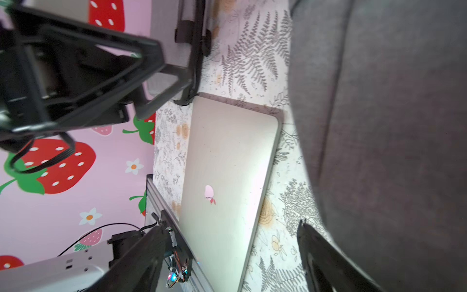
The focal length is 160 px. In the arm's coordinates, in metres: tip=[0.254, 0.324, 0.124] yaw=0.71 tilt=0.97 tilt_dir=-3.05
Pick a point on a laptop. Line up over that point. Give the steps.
Laptop: at (227, 164)
Spot straight below the gripper: (315, 199)
Error right in the picture ≈ -0.127 m
Error up in the picture ≈ 0.025 m
Picture right, in the arm's axes = (cos(yaw), sin(yaw)) = (cos(0.71), sin(0.71)) = (0.758, 0.652)
Picture up, in the arm's axes = (-sin(yaw), cos(yaw)) = (-0.652, 0.758)
Move = error right × picture right + error up × picture up = -0.127 × (0.758, 0.652) + 0.025 × (-0.652, 0.758) = (-0.113, -0.064) m
Target = tip + move = (0.254, 0.324) + (-0.113, -0.064) = (0.141, 0.260) m
Length of the move = √((-0.113)² + (-0.064)²) = 0.130 m
Lined up to begin with (within 0.02 m)? 0.130 ≥ 0.02, so no
